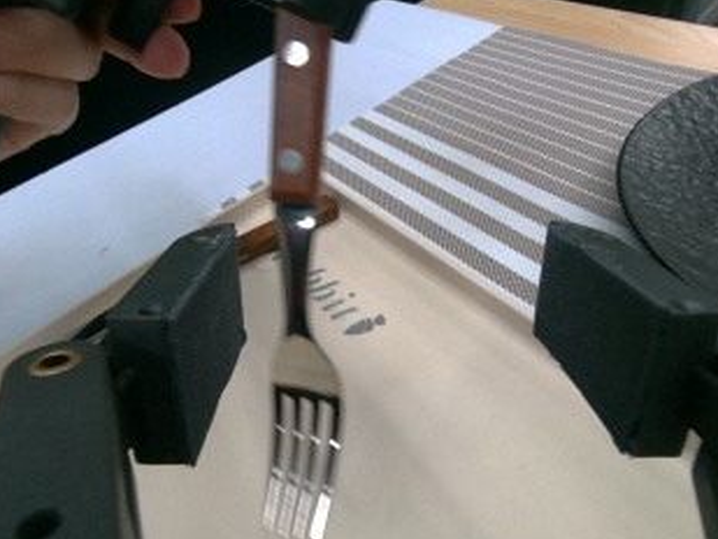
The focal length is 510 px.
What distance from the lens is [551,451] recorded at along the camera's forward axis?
0.602ft

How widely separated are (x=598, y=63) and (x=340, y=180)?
20.2cm

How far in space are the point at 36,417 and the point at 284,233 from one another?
78 mm

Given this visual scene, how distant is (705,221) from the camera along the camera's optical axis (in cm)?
22.7

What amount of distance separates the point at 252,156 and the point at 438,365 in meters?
0.23

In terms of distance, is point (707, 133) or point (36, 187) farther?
point (36, 187)

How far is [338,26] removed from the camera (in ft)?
0.39

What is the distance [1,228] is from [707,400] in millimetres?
442

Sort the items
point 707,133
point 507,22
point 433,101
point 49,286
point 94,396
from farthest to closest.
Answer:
point 507,22 → point 433,101 → point 49,286 → point 707,133 → point 94,396

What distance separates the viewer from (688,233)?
222 mm

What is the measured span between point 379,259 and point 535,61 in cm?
22.0

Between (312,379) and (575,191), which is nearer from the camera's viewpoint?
(312,379)

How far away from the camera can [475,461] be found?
0.19 metres

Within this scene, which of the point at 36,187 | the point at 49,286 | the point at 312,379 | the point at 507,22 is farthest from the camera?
the point at 507,22

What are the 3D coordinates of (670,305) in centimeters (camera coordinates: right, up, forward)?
(4.6, -0.5, 7.4)

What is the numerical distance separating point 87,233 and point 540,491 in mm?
321

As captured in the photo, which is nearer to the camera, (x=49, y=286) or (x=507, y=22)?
(x=49, y=286)

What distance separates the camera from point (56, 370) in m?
0.07

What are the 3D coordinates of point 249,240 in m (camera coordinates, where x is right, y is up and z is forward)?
(-0.062, 0.016, 0.285)

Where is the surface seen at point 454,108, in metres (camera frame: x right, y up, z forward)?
(0.068, 0.115, 0.358)

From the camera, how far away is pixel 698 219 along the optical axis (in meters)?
0.23

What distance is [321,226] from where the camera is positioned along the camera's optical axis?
0.970 feet

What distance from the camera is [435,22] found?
0.46 metres
